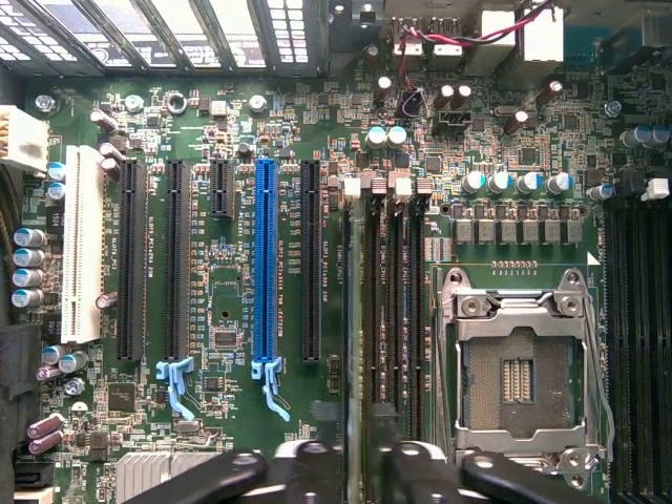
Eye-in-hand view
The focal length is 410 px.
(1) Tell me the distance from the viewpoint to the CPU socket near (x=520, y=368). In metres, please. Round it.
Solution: ~0.19 m
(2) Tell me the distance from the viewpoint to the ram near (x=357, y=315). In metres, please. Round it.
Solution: ~0.19 m
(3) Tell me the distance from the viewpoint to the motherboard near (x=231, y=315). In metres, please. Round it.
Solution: ~0.19 m
